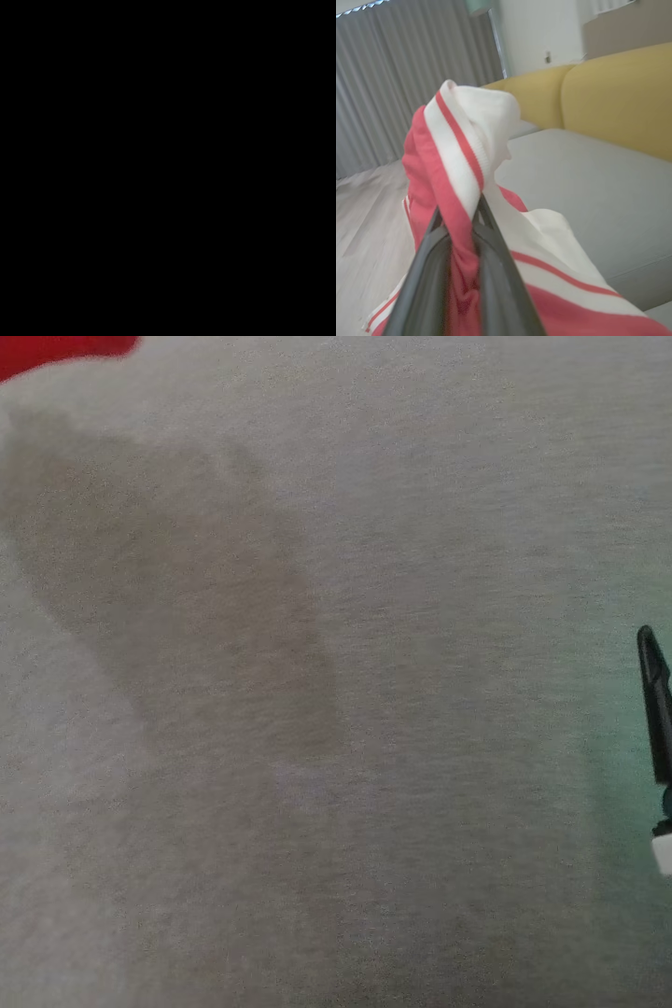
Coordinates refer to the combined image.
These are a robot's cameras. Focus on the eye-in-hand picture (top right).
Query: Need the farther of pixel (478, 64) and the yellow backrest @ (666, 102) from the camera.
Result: Pixel (478, 64) is the farther one.
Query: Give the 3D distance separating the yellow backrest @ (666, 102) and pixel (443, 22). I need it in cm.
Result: It's about 307 centimeters.
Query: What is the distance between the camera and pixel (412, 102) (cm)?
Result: It's 314 centimeters away.
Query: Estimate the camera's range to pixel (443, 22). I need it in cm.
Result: About 299 centimeters.
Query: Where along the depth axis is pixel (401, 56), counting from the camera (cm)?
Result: It's 295 centimeters away.
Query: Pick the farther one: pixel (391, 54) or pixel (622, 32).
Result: Pixel (391, 54), it's more distant.
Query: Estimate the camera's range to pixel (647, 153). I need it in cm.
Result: 95 centimeters or so.
